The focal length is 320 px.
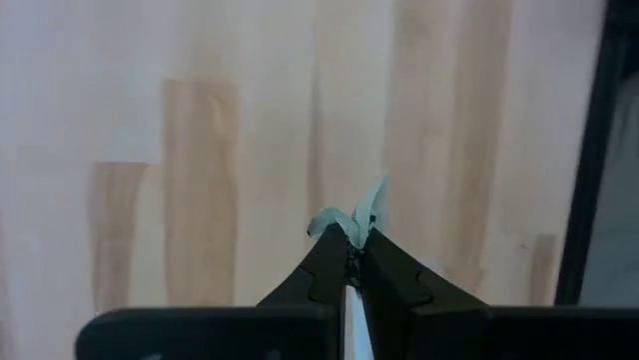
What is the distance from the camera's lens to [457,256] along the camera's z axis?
10.29 inches

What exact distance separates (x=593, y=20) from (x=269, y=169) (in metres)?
0.253

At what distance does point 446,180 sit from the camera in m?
0.248

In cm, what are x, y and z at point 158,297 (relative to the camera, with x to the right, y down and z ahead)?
(-12.2, 8.5, 23.9)

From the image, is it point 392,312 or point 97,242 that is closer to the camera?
point 392,312

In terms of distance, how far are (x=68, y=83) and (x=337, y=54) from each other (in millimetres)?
184

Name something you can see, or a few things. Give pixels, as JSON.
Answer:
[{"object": "pale green packet", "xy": [361, 212]}]

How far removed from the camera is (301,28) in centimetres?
23.3

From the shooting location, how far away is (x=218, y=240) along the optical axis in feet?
0.795

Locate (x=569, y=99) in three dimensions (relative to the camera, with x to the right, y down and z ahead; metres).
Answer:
(0.185, -0.063, 0.240)

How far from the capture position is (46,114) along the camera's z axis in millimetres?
211

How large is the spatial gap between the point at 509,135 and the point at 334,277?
8.93 inches

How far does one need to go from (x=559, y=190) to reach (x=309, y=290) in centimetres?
27.6

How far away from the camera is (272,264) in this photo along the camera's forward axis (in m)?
0.252

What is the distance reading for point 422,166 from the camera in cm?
24.7

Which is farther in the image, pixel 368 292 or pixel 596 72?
pixel 596 72

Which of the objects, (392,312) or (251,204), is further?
(251,204)

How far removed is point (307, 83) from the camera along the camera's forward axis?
23.9 cm
